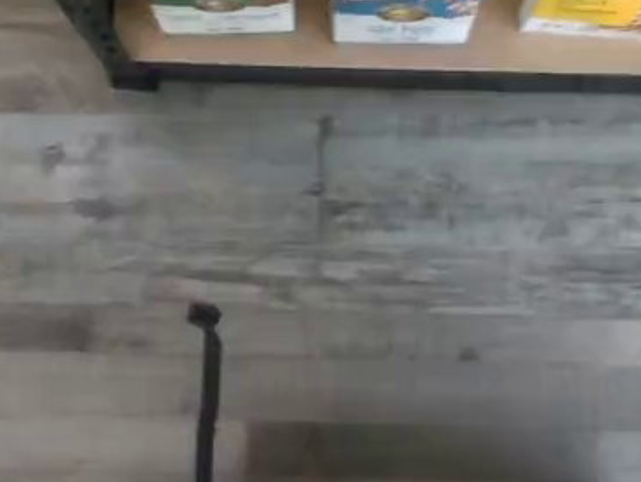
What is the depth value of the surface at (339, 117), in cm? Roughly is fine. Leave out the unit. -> 108
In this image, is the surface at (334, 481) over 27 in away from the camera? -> yes
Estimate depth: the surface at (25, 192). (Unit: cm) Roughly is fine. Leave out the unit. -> 109
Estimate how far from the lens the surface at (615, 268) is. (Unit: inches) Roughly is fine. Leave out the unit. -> 42
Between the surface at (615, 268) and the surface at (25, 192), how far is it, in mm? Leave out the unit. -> 606
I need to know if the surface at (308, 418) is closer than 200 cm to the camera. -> yes
